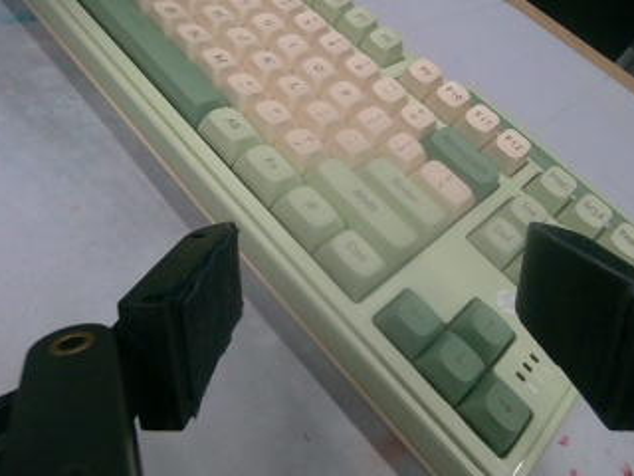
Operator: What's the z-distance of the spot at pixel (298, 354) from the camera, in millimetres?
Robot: Depth: 153mm.
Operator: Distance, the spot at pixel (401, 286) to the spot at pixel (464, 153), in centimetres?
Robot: 7.3cm or so.
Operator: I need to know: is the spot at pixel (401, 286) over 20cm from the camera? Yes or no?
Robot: No.
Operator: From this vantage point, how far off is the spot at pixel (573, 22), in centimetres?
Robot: Depth: 142.7cm.
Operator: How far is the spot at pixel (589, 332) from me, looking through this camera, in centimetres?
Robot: Maybe 7.4cm.
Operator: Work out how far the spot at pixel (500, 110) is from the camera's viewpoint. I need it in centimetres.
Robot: Roughly 22.2cm.
